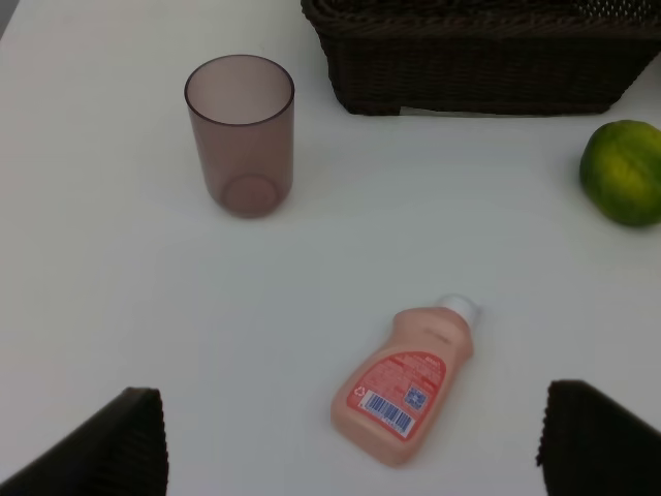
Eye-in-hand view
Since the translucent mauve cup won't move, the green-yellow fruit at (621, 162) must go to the left in the image to meet it.
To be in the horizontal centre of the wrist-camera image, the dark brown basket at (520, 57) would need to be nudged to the left.
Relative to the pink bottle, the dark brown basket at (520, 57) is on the right in the image.
